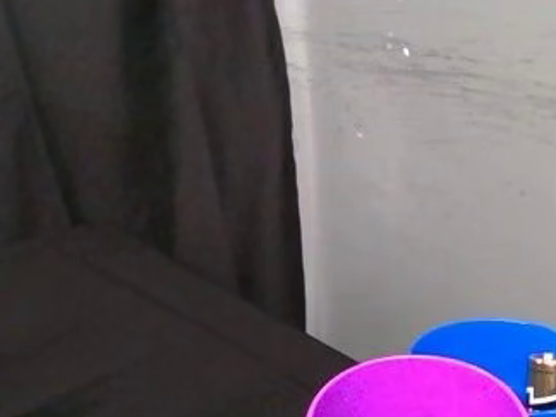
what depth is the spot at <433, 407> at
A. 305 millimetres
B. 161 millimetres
B
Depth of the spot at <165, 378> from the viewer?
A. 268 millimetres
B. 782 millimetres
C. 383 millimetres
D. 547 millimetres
D
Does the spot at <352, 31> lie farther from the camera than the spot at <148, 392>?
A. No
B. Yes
B
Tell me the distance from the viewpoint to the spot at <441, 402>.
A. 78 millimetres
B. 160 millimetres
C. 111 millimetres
B
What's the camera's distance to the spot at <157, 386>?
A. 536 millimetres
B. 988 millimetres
A
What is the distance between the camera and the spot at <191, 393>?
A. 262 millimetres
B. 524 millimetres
B
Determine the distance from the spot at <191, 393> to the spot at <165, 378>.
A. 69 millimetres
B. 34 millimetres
B
